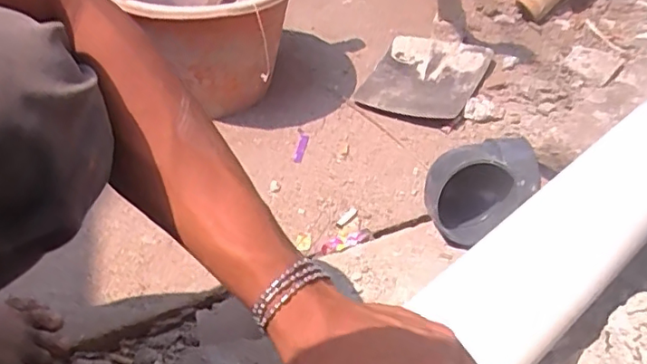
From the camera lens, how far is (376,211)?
2.339 ft

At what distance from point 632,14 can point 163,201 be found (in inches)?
39.14

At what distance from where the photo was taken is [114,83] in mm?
336

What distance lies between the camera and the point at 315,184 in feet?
2.448

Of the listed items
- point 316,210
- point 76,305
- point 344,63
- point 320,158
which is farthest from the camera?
point 344,63

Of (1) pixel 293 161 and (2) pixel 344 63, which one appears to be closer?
(1) pixel 293 161

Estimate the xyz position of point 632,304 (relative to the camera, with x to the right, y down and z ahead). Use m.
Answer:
(0.220, 0.087, 0.414)

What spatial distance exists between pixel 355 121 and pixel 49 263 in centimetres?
43.9

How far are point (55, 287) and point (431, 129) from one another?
515 mm

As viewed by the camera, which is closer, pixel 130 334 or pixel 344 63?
pixel 130 334

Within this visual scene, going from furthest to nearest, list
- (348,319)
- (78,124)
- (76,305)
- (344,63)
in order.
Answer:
1. (344,63)
2. (76,305)
3. (348,319)
4. (78,124)

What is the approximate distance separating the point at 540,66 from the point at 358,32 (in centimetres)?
30.6

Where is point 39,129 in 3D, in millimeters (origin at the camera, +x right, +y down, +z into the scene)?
(-129, -24, 264)

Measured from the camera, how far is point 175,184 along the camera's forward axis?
345 mm

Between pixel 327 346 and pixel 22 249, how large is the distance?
16.8cm

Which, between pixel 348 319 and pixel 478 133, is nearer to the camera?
pixel 348 319

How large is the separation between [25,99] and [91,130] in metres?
0.049

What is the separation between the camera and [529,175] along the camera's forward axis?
0.643 metres

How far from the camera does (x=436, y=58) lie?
93.8 cm

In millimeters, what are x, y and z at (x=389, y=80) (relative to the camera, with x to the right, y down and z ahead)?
(103, -160, 910)

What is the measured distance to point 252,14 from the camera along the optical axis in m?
0.690

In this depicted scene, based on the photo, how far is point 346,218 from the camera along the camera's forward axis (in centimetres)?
70.9

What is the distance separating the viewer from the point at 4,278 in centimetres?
31.4
